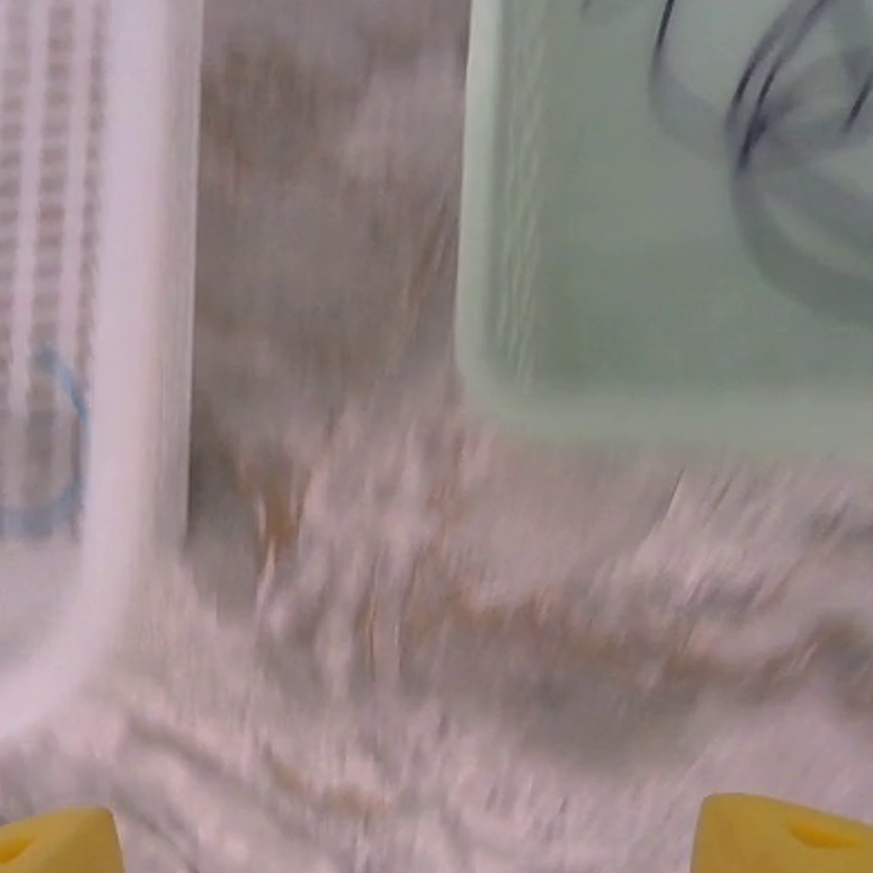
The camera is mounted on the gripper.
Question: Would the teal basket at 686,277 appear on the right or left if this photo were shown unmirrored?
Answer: right

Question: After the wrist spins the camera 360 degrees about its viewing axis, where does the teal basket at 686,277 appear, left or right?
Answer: right

